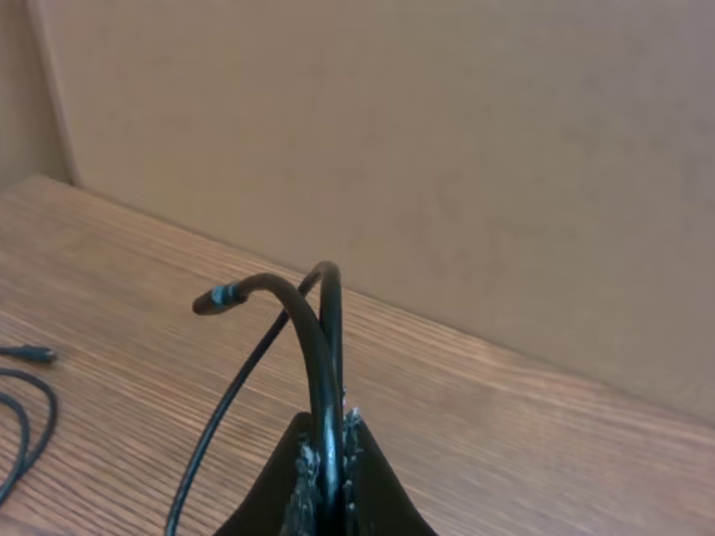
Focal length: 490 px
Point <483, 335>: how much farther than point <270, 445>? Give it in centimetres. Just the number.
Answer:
9.3
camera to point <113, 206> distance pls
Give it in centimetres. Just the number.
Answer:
49.3
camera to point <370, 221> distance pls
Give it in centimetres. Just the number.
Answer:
38.7
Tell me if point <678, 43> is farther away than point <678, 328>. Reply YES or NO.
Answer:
NO.
